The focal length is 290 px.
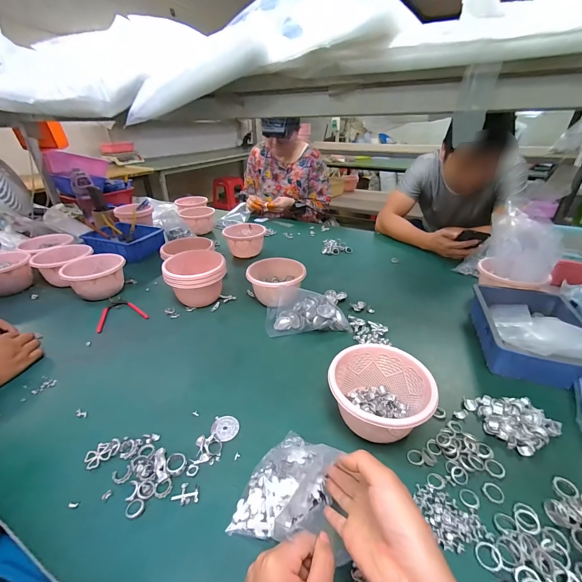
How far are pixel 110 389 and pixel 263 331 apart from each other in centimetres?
31.2

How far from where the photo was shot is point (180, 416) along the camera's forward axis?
0.472 metres

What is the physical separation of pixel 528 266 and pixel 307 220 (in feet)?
3.132

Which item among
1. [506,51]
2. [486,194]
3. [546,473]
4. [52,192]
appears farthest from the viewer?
[52,192]

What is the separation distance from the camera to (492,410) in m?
0.457

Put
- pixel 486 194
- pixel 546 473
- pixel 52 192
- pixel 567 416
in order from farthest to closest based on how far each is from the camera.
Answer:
1. pixel 52 192
2. pixel 486 194
3. pixel 567 416
4. pixel 546 473

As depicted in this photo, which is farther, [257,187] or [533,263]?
[257,187]

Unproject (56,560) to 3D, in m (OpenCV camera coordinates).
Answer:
(-0.258, 0.298, 0.317)

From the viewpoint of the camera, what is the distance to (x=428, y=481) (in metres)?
0.380

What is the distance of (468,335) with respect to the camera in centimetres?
63.5

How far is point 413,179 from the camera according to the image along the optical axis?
1.137m

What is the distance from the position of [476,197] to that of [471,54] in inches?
37.48

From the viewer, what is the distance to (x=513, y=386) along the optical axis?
0.512 meters

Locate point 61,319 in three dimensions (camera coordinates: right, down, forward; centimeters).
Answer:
(-56.8, 7.2, 71.3)

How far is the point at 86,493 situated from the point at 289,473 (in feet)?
0.873

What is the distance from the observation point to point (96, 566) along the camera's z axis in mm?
313

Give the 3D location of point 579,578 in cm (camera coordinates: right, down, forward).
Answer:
(29.5, 29.4, 29.4)

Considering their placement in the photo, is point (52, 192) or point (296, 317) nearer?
point (296, 317)

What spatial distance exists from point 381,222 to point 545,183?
3.368 feet

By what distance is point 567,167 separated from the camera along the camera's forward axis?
1.364m

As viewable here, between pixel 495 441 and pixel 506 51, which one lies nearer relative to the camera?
pixel 506 51

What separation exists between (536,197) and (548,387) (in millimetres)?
1482

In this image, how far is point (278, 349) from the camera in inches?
24.67
